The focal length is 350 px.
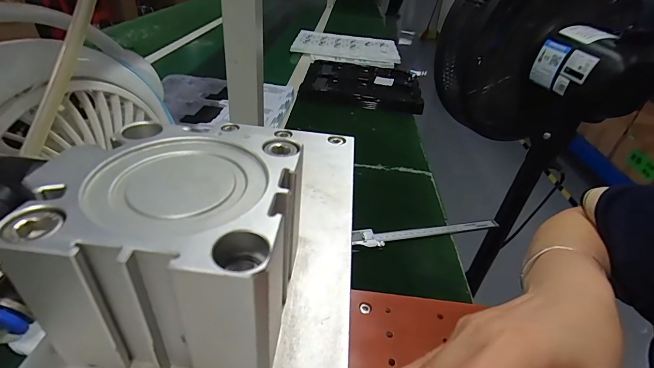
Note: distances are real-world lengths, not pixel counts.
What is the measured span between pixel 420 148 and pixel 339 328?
680 millimetres

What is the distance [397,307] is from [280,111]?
0.56m

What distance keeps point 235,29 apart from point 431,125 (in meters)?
0.56

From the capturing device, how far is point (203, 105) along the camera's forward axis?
738 millimetres

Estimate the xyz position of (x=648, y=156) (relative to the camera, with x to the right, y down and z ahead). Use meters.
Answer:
(1.586, -0.135, 1.714)

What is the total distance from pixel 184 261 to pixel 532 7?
0.69 metres

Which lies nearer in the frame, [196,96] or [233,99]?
[233,99]

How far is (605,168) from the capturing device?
1818mm

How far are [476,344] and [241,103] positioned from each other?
39.8 centimetres

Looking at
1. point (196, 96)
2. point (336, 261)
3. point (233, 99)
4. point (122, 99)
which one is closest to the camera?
point (336, 261)

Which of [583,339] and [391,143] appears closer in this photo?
[583,339]

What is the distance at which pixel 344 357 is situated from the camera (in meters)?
0.09

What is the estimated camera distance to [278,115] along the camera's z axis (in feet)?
2.36

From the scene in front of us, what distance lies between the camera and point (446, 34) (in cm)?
62.0

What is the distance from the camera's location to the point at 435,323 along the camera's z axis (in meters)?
0.26

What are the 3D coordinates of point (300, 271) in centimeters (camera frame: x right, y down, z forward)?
(-0.9, 2.9, 11.5)

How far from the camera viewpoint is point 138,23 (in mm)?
1262

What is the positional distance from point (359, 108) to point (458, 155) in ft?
0.89

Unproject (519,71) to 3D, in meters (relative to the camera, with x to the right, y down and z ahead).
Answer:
(0.327, -0.191, 0.590)

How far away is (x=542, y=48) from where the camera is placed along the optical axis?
54.4 centimetres

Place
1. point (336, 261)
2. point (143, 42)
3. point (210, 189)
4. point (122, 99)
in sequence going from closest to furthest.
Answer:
point (210, 189) < point (336, 261) < point (122, 99) < point (143, 42)

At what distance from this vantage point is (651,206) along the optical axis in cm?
30.1

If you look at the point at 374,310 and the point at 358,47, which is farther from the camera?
the point at 358,47
